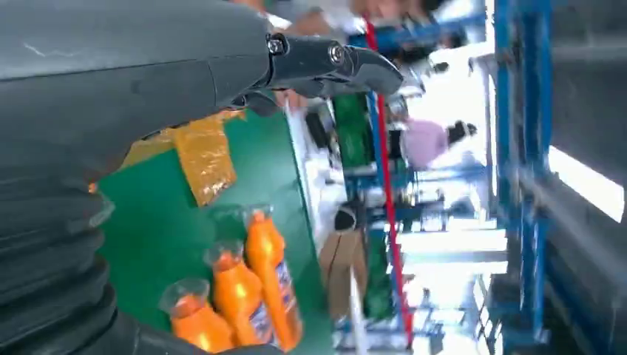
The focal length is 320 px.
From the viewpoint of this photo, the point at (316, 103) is 103.3 cm away.
